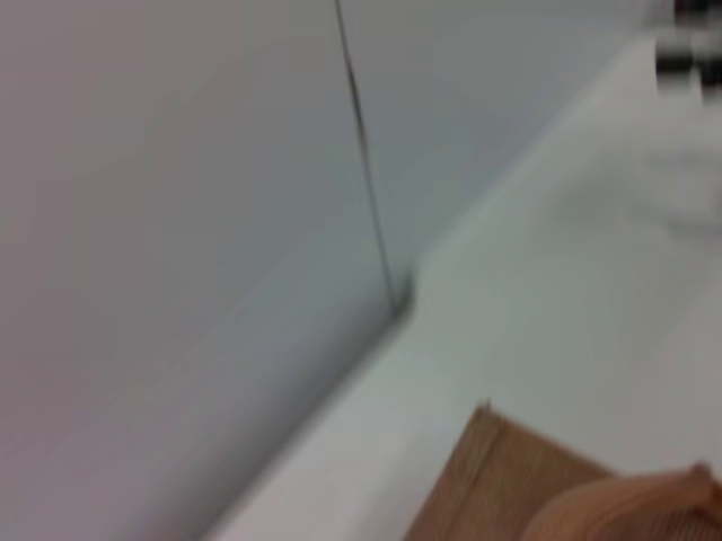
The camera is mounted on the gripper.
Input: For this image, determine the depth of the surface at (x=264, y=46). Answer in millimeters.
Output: 359 mm
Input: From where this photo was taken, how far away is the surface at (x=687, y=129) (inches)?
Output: 25.1 in
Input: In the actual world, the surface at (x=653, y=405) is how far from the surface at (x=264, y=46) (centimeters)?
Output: 31.6 cm
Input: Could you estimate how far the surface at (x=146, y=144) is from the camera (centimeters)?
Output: 32.4 cm
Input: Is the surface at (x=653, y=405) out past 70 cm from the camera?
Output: nope
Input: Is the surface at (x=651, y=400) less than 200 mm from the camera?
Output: nope
